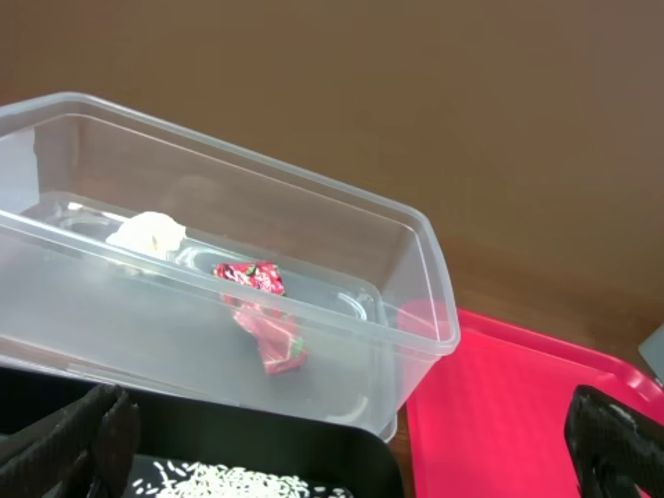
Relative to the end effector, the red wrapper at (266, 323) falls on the left.
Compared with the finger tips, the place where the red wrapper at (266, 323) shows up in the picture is higher.
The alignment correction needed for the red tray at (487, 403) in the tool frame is 113 mm to the right and 207 mm down.
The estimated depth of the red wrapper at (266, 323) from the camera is 238 mm.
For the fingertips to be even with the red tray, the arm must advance 209 mm.
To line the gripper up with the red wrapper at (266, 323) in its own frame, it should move 45 mm to the left and 67 mm down.
